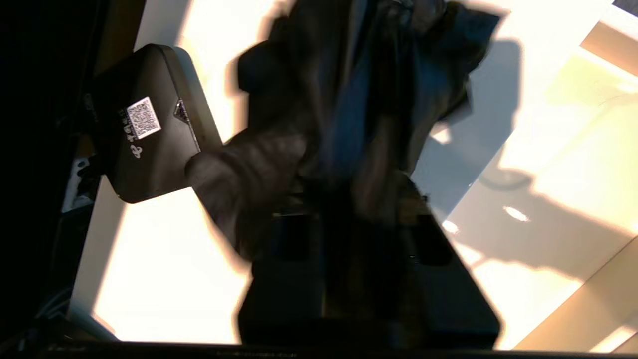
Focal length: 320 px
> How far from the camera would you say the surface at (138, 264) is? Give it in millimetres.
About 313 mm.
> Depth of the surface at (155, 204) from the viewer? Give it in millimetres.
Close to 284 mm.
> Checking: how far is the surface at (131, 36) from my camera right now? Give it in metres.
0.249 m.
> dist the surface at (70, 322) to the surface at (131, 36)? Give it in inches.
13.1 in or so.
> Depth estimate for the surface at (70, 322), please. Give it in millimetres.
Maybe 367 mm.
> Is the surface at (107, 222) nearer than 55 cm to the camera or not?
Yes.
